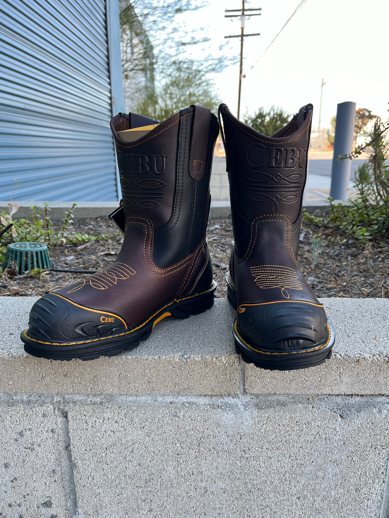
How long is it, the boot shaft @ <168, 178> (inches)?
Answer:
7.3 inches
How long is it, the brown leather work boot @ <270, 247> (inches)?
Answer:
11.9 inches
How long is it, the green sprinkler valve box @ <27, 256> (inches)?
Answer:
3.6 inches
